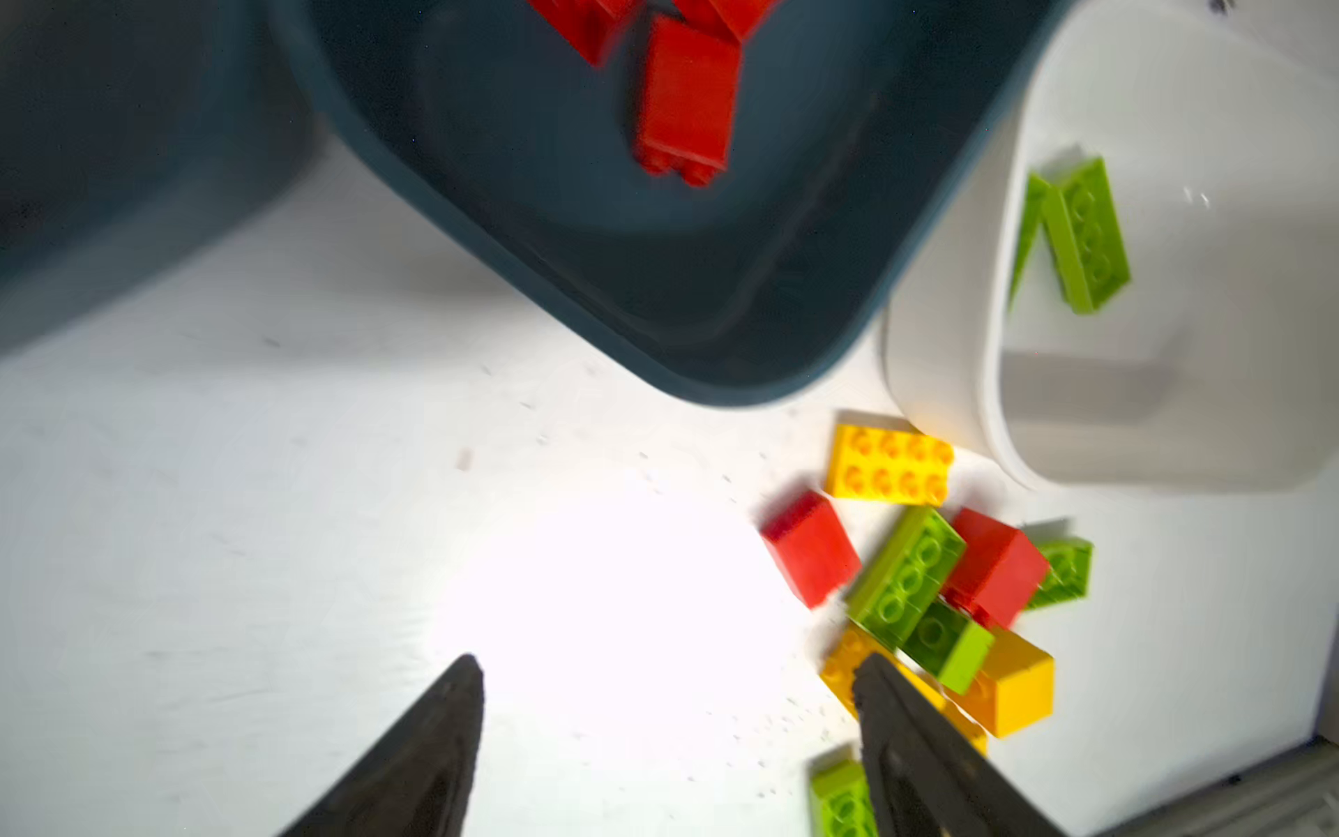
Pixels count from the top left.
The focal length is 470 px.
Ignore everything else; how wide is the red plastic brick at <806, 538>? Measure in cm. ~3.4 centimetres
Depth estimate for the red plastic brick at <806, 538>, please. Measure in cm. ~20.7 centimetres
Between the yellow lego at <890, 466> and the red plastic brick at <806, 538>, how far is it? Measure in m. ~0.055 metres
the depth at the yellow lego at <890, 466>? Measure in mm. ~223 millimetres
